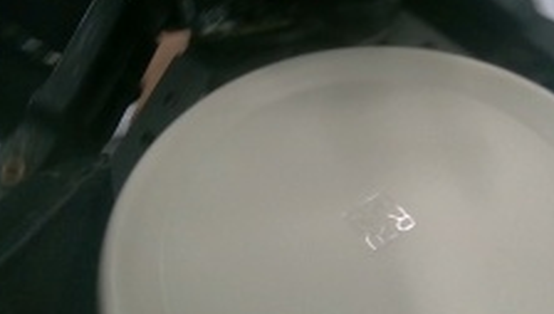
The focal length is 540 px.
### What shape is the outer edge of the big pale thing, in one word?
Curved

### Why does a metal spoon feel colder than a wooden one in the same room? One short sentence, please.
Metal conducts heat away from your hand faster than wood does.

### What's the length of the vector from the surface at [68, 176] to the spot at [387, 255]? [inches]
1.8 in.

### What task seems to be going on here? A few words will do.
Unclear from this close view.

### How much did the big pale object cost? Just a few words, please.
Can't tell from the photo.

